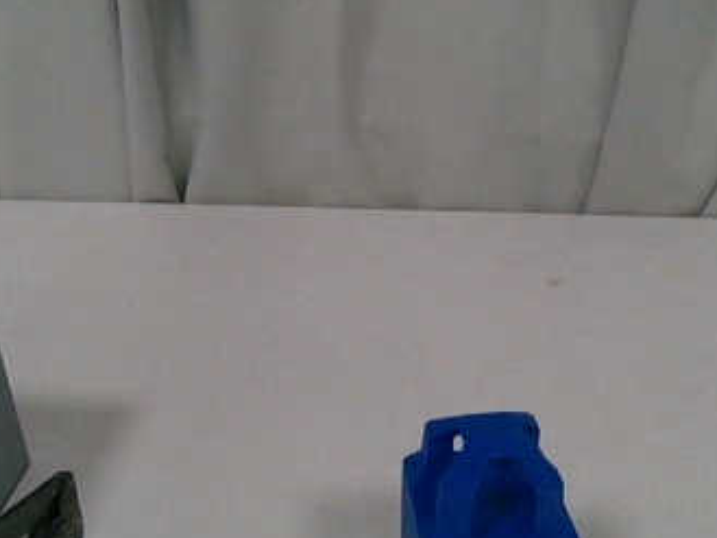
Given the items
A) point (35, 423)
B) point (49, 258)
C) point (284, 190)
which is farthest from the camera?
point (284, 190)

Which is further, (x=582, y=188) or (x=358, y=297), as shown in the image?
(x=582, y=188)

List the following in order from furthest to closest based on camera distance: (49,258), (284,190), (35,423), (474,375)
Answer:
(284,190), (49,258), (474,375), (35,423)

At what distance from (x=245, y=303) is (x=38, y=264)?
14.4 cm

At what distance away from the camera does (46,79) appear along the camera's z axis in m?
0.556

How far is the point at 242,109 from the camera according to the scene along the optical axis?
56.1 centimetres

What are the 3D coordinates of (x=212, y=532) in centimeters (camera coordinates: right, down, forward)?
(-5.8, 10.5, 34.0)

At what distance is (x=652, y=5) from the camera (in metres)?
0.479

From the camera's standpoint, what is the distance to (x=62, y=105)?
569 millimetres

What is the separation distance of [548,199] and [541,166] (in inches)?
1.06

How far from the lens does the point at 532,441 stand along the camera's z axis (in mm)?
252

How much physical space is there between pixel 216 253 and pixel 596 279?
234 mm

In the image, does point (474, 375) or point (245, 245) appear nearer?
point (474, 375)

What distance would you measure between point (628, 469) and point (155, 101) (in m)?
0.366

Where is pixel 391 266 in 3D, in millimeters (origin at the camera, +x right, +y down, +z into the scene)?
(20, -1, 535)

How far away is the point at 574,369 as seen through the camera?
1.437ft

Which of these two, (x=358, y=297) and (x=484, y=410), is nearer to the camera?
(x=484, y=410)

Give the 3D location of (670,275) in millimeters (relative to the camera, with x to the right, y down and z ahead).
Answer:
(186, 4, 521)

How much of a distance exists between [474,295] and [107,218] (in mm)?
261

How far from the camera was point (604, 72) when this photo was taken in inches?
20.51

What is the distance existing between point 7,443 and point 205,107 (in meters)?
0.279

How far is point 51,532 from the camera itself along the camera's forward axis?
0.087 m

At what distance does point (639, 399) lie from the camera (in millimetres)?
416
